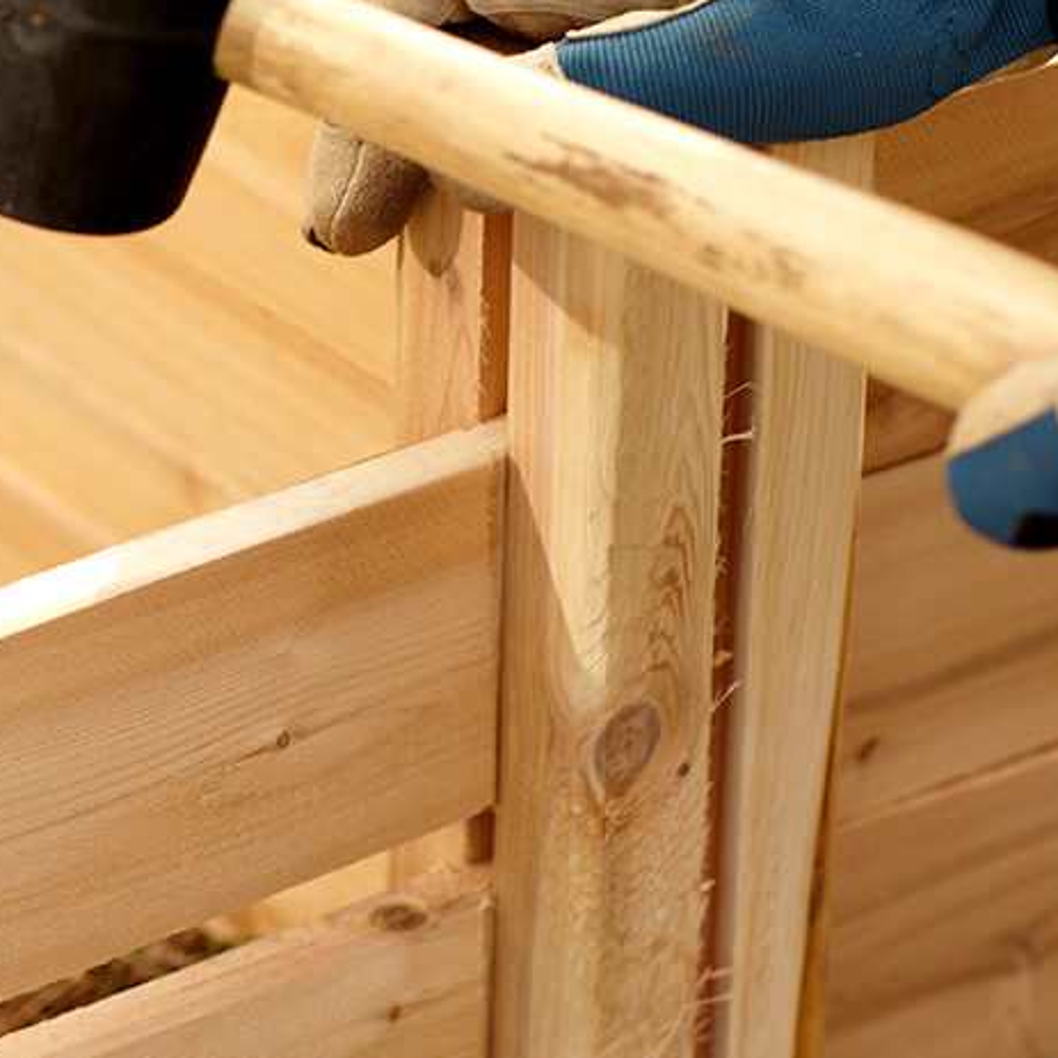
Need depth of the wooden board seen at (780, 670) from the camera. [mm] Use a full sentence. From the lens, the wooden board seen at (780, 670) is about 966 mm away.
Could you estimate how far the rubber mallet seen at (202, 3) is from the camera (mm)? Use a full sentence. The distance between the lens and the rubber mallet seen at (202, 3) is 833 mm.
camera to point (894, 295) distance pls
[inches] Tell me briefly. In camera coordinates, point (894, 295) has a depth of 29 in.
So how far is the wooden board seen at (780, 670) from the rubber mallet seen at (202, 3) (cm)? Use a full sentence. From the wooden board seen at (780, 670) to the rubber mallet seen at (202, 3) it is 26 cm.
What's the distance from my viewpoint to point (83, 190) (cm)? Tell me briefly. From the lens, point (83, 190) is about 86 cm away.
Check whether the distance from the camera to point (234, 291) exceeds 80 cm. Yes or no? Yes
